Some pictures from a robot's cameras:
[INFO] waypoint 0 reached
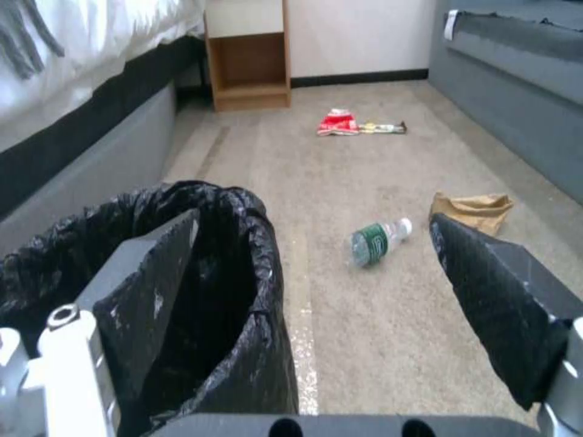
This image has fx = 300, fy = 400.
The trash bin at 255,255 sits 9.6in from the camera.
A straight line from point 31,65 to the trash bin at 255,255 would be 19.8in long.
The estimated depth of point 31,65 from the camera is 18.7in.
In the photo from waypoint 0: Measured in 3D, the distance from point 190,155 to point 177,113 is 20.0in.
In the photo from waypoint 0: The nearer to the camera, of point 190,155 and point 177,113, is point 190,155.
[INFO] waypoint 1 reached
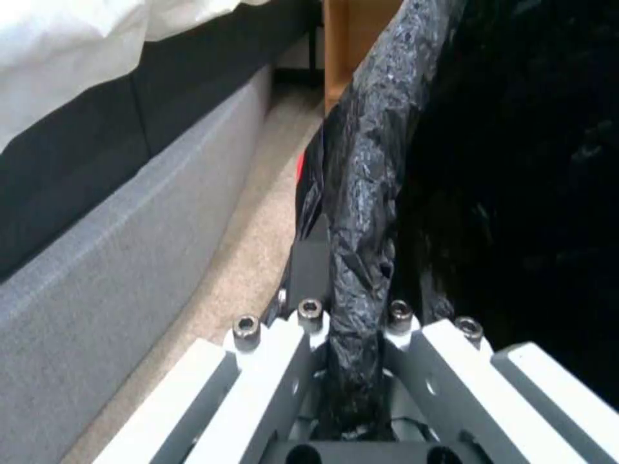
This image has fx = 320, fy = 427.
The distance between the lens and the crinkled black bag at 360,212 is 3.9in.
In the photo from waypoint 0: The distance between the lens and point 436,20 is 60.5in.
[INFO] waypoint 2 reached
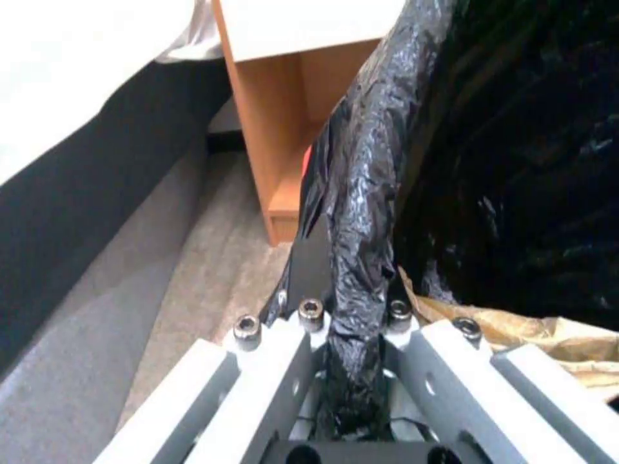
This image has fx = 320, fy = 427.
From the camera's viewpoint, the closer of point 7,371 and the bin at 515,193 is the bin at 515,193.
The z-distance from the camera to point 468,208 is 8.4in.
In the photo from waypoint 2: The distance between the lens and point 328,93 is 29.6in.
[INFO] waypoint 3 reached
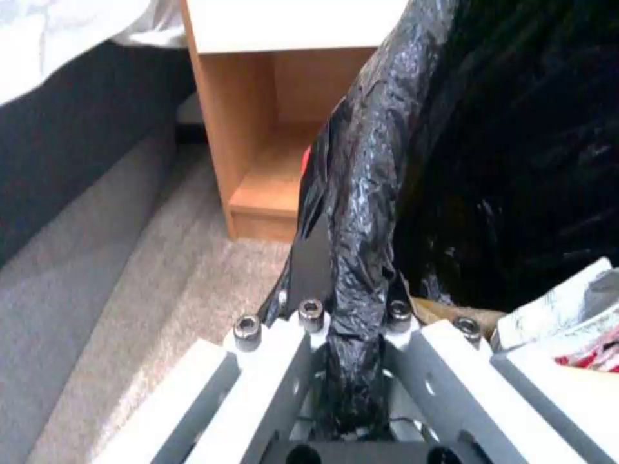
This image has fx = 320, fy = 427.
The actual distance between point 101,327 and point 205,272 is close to 6.8in.
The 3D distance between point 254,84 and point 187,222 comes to 10.2in.
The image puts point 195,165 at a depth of 32.3in.
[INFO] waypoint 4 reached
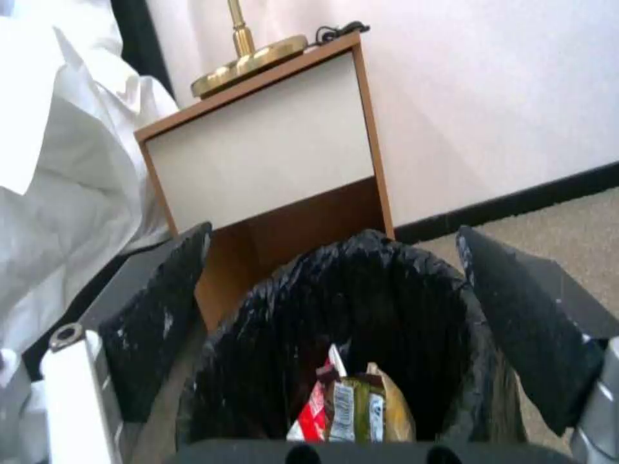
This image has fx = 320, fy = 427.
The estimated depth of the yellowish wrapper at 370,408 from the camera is 10.8in.
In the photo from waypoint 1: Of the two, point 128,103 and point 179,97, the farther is point 179,97.
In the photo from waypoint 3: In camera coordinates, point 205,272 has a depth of 22.3in.
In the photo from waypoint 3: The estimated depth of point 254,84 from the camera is 25.3in.
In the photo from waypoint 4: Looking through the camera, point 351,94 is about 18.1in away.
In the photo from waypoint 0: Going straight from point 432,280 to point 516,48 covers 28.5in.
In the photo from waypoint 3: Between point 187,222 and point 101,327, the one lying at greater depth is point 187,222.
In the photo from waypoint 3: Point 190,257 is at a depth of 23.5in.
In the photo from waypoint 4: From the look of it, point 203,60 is 30.8in from the camera.
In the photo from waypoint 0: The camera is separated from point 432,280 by 23.7in.
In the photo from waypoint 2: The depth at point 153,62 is 15.9in.
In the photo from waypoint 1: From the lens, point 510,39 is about 5.8in away.
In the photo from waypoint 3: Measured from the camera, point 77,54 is 12.5in away.
